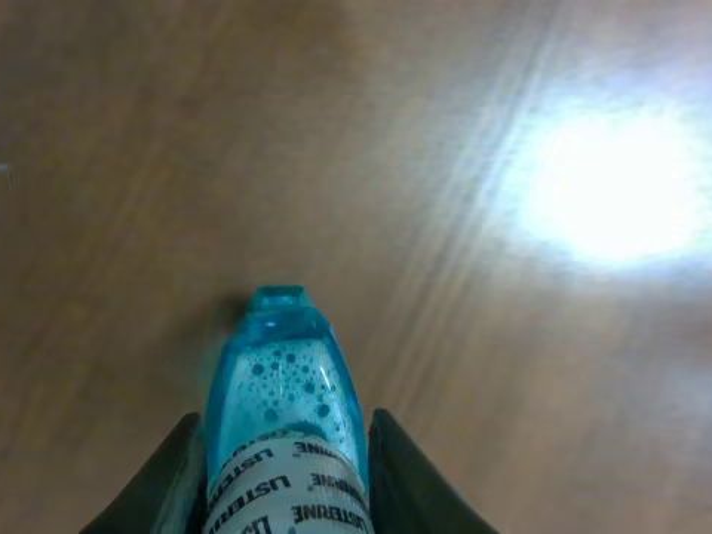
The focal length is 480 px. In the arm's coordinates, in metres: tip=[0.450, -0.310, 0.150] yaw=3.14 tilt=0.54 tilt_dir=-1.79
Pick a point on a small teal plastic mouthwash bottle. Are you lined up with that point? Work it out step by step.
Small teal plastic mouthwash bottle: pixel (287, 484)
Where the gripper would land: (288, 438)
Gap right in the picture ≈ -0.003 m
Gap up in the picture ≈ -0.002 m
Picture right, in the arm's axes = (cos(yaw), sin(yaw)) = (cos(3.14), sin(3.14)) = (-1.000, 0.002)
Picture up, in the arm's axes = (-sin(yaw), cos(yaw)) = (-0.002, -1.000)
Move = gap right * picture right + gap up * picture up = -0.003 * (-1.000, 0.002) + (-0.002) * (-0.002, -1.000) = (0.003, 0.002) m
New position = tip + move = (0.450, -0.310) + (0.003, 0.002) = (0.453, -0.308) m
Distance to move = sqrt(0.003^2 + 0.002^2) = 0.004 m
Lined up (within 0.02 m)? 0.004 < 0.02, so yes
